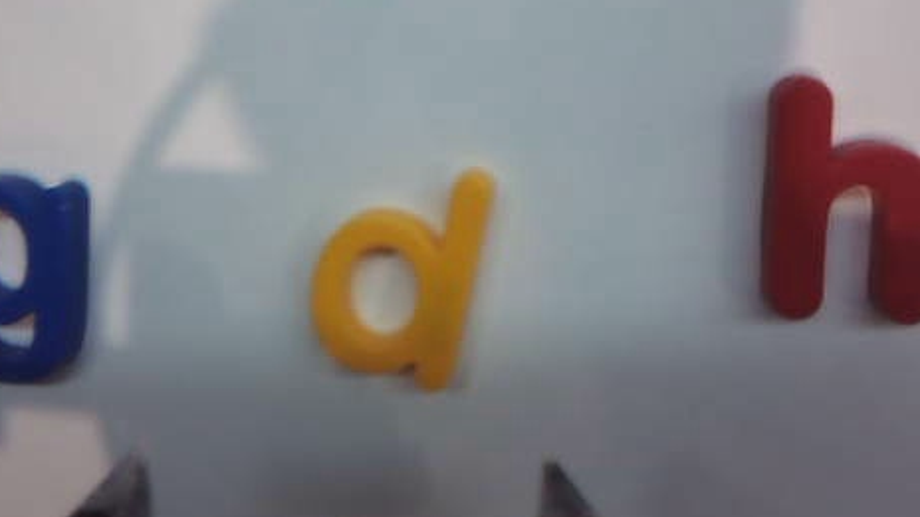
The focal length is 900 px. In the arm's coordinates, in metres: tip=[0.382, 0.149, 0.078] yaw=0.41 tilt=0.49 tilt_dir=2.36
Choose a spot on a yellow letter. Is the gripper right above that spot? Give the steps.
Yellow letter: at (425, 343)
Spot straight below the gripper: (416, 366)
Offset right in the image ≈ 0.002 m
Offset up in the image ≈ 0.004 m
Image right, in the arm's axes = (cos(yaw), sin(yaw)) = (cos(0.41), sin(0.41)) = (0.917, 0.399)
Image up, in the arm's axes = (-sin(yaw), cos(yaw)) = (-0.399, 0.917)
Move = offset right × image right + offset up × image up = 0.002 × (0.917, 0.399) + 0.004 × (-0.399, 0.917) = (0.000, 0.004) m
Goal = tip + move = (0.382, 0.149) + (0.000, 0.004) = (0.382, 0.153) m
Length of the move = √(0.000² + 0.004²) = 0.004 m
Lined up (within 0.02 m)? 0.004 < 0.02, so yes
